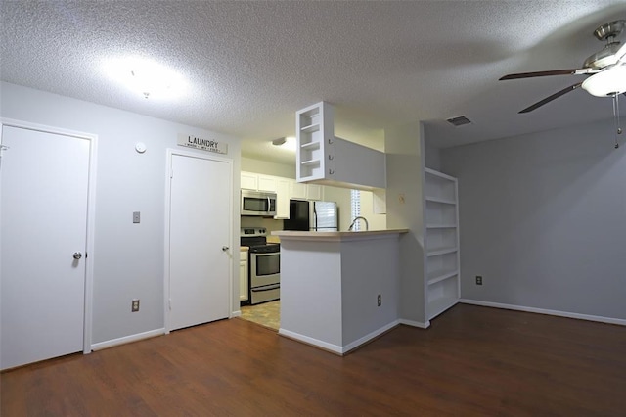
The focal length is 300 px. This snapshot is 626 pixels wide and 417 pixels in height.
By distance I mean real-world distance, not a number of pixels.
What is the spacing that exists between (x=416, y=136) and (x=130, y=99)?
3.14 meters

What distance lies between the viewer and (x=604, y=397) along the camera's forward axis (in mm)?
2043

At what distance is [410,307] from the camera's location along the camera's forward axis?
11.7 feet

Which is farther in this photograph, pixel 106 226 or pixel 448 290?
pixel 448 290

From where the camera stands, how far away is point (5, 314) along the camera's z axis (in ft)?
8.05

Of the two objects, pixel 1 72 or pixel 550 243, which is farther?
pixel 550 243

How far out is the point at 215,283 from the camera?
379 centimetres

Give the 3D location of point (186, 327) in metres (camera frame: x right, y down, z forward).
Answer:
(-1.50, 1.40, 3.51)

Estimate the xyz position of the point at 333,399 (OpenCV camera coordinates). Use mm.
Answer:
(138, 1315, 2041)

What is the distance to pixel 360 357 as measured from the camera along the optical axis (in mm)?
2676

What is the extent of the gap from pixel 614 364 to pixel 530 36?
2.76 metres

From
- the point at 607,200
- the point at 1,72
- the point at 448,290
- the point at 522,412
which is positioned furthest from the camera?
the point at 448,290

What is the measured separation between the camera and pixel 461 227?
187 inches

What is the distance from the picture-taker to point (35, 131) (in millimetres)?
2656

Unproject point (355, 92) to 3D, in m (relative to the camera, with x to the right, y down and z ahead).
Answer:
(0.40, -1.10, 2.81)

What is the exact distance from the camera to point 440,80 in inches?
102

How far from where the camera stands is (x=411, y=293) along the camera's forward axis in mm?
3578

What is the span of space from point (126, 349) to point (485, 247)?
189 inches

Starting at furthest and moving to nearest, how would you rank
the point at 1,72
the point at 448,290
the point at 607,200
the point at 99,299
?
1. the point at 448,290
2. the point at 607,200
3. the point at 99,299
4. the point at 1,72

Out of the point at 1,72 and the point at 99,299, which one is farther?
the point at 99,299

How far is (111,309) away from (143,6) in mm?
2754

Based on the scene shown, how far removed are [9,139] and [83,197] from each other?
2.28 feet

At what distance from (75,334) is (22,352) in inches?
14.1
